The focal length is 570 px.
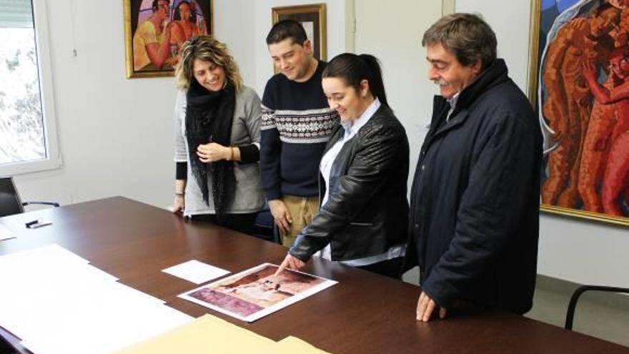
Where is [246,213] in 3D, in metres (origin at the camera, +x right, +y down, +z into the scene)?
(-0.27, 0.15, 2.31)

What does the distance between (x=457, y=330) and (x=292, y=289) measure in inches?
17.5

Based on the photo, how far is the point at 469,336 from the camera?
123cm

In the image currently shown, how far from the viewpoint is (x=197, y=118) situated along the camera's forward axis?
2232 mm

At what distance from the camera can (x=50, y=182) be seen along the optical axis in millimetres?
3613

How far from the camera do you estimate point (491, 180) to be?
4.22 feet

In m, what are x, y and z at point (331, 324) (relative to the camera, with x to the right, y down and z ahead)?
(0.04, 0.33, 1.29)

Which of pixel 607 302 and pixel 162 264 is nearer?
pixel 162 264

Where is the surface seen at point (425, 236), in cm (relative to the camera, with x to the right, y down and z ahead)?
(30, 16, 154)

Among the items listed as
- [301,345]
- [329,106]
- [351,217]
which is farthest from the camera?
[329,106]

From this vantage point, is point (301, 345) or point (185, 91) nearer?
point (301, 345)

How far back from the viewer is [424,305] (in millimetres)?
1317

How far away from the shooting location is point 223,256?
1.79m

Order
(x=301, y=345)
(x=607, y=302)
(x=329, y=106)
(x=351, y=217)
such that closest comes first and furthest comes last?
(x=301, y=345), (x=351, y=217), (x=329, y=106), (x=607, y=302)

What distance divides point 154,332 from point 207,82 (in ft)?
3.91

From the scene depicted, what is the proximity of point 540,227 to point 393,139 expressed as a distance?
2.07 meters

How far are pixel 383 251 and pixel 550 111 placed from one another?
1.95 meters

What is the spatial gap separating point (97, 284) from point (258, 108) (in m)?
1.01

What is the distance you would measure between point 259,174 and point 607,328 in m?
1.99

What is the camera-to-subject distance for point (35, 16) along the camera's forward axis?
3.42 metres

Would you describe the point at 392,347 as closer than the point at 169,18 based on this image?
Yes

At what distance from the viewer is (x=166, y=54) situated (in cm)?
413

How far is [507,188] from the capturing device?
1.28 meters
